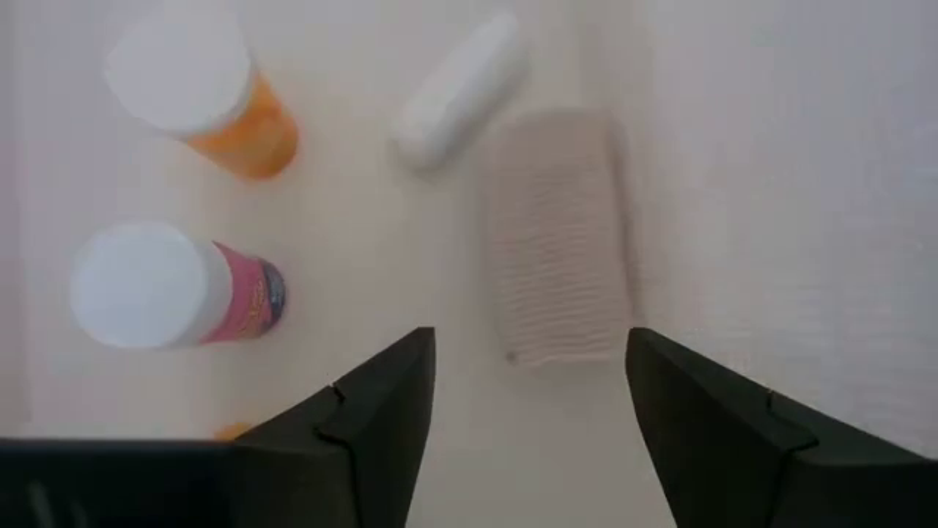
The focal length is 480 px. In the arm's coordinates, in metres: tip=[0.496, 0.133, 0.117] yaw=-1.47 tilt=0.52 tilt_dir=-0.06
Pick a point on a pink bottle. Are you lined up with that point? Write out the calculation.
Pink bottle: at (167, 286)
Spot straight below the gripper: (475, 349)
Offset right in the image ≈ -0.101 m
Offset up in the image ≈ 0.018 m
Image right, in the arm's axes = (cos(yaw), sin(yaw)) = (cos(-1.47), sin(-1.47)) = (0.101, -0.995)
Image up, in the arm's axes = (-sin(yaw), cos(yaw)) = (0.995, 0.101)
Move = offset right × image right + offset up × image up = -0.101 × (0.101, -0.995) + 0.018 × (0.995, 0.101) = (0.008, 0.102) m
Target = tip + move = (0.496, 0.133) + (0.008, 0.102) = (0.504, 0.235) m
Distance to move = √(0.008² + 0.102²) = 0.102 m
Lined up (within 0.02 m)? 0.102 ≥ 0.02, so no
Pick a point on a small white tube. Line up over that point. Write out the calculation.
Small white tube: at (458, 88)
Spot straight below the gripper: (475, 349)
Offset right in the image ≈ -0.009 m
Offset up in the image ≈ 0.116 m
Image right, in the arm's axes = (cos(yaw), sin(yaw)) = (cos(-1.47), sin(-1.47)) = (0.101, -0.995)
Image up, in the arm's axes = (-sin(yaw), cos(yaw)) = (0.995, 0.101)
Move = offset right × image right + offset up × image up = -0.009 × (0.101, -0.995) + 0.116 × (0.995, 0.101) = (0.115, 0.021) m
Target = tip + move = (0.496, 0.133) + (0.115, 0.021) = (0.611, 0.154) m
Distance to move = √(0.115² + 0.021²) = 0.117 m
Already lined up (within 0.02 m)? 0.117 ≥ 0.02, so no
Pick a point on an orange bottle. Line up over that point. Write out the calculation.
Orange bottle: at (205, 100)
Spot straight below the gripper: (475, 349)
Offset right in the image ≈ -0.097 m
Offset up in the image ≈ 0.082 m
Image right, in the arm's axes = (cos(yaw), sin(yaw)) = (cos(-1.47), sin(-1.47)) = (0.101, -0.995)
Image up, in the arm's axes = (-sin(yaw), cos(yaw)) = (0.995, 0.101)
Move = offset right × image right + offset up × image up = -0.097 × (0.101, -0.995) + 0.082 × (0.995, 0.101) = (0.072, 0.105) m
Target = tip + move = (0.496, 0.133) + (0.072, 0.105) = (0.568, 0.238) m
Distance to move = √(0.072² + 0.105²) = 0.127 m
Already lined up (within 0.02 m)? 0.127 ≥ 0.02, so no
